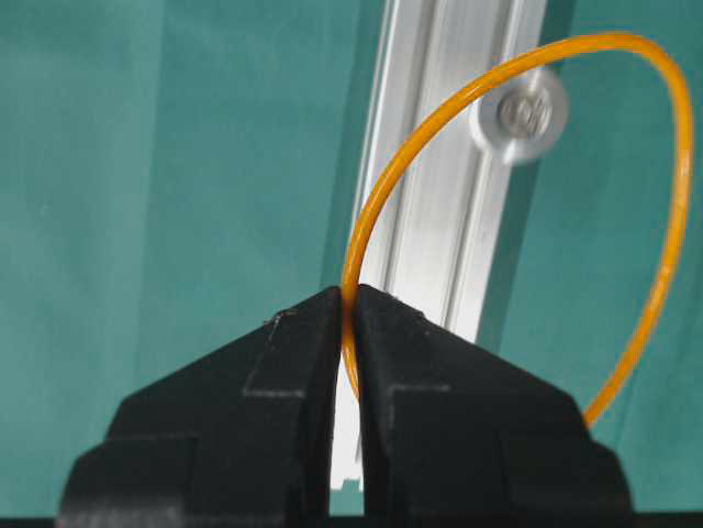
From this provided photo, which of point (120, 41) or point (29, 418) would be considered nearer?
point (120, 41)

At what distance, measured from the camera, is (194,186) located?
30.8 cm

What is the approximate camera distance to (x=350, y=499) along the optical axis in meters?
0.386

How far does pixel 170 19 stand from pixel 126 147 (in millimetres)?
56

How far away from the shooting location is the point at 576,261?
33.9 cm

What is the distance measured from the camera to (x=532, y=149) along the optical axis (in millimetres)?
251

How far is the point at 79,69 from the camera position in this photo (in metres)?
0.288

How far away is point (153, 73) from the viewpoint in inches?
11.48

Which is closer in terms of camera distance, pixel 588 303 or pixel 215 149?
pixel 215 149

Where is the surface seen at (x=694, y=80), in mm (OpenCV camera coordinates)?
(155, -86, 317)

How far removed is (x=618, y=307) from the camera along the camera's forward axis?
34.9 centimetres

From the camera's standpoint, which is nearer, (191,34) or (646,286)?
(191,34)

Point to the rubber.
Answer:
[375,208]

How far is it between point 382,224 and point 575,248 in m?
0.100

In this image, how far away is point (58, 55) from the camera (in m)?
0.286

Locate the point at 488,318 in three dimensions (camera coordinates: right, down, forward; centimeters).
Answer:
(6.8, 2.1, 34.3)

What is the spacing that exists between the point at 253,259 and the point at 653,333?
201 mm

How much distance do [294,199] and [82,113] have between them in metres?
0.094
